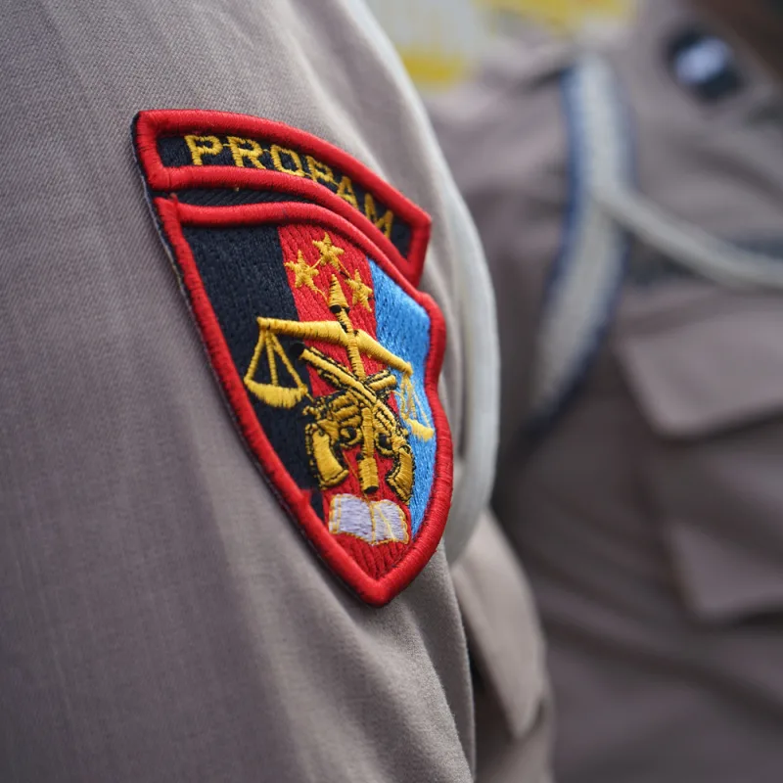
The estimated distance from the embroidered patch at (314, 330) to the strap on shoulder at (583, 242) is 10.0 inches.
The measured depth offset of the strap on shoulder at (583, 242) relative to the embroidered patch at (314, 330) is 9.2 inches.
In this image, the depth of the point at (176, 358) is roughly 9.0 inches.
